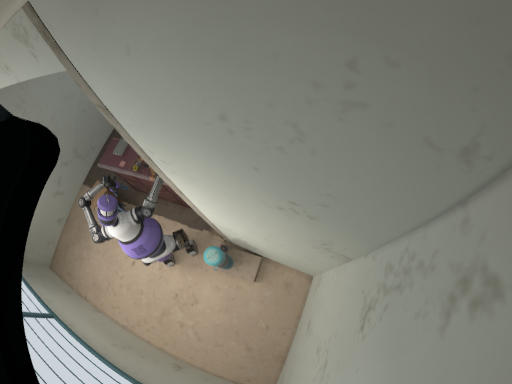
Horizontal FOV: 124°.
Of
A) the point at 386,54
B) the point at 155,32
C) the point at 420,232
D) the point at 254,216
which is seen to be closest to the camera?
the point at 386,54

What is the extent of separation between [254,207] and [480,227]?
2.573 ft

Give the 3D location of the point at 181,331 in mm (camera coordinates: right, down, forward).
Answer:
(-867, 1623, 2324)

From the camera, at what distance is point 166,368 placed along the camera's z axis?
184.6 cm

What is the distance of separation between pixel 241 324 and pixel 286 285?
667mm

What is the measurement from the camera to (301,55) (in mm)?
255

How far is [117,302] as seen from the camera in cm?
250.6

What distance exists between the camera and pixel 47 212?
268.2 cm

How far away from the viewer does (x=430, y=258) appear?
0.399 meters

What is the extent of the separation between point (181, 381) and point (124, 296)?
138.1 cm

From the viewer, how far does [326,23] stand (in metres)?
0.200

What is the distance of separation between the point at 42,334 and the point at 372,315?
2.437 metres

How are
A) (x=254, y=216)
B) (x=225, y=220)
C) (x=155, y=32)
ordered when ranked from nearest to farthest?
(x=155, y=32), (x=254, y=216), (x=225, y=220)

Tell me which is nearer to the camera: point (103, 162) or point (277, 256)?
point (277, 256)

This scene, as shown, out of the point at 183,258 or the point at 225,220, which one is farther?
the point at 183,258

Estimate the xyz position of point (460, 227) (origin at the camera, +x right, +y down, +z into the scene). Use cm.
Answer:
(37.9, 6.6, 31.9)

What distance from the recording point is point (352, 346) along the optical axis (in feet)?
2.110

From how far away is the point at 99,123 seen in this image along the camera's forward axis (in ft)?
11.045

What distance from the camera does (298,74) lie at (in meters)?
0.285

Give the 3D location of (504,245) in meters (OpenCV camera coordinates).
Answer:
(0.348, 0.075, 0.192)

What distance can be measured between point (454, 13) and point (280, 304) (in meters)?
2.645

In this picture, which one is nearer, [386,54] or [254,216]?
[386,54]

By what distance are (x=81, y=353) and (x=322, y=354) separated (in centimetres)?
194.7
